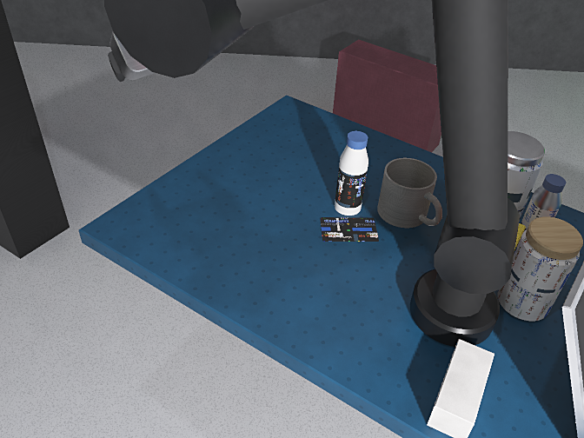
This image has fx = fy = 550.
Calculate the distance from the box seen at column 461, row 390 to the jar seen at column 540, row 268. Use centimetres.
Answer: Just about 18.5 centimetres.
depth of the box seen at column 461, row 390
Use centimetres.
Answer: It's roughly 59.3 centimetres from the lens.
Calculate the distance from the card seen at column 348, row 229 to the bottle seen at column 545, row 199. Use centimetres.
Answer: It's about 29.6 centimetres.
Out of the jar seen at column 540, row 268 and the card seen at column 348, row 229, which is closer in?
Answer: The jar is nearer the lens.
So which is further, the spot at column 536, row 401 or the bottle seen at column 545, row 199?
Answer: The bottle seen at column 545, row 199 is the farther one.
